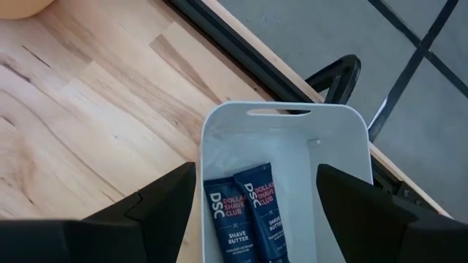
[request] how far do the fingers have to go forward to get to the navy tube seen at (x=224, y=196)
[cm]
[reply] 10.1 centimetres
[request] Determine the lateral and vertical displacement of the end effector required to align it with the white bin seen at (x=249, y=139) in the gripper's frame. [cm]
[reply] 0.5 centimetres to the right, 4.0 centimetres down
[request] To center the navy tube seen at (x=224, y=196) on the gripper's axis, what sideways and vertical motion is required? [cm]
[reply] 2.0 centimetres to the left, 8.4 centimetres down
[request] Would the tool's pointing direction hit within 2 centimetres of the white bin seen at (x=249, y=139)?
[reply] no
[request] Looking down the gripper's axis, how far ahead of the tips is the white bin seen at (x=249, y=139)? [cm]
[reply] 14.0 centimetres
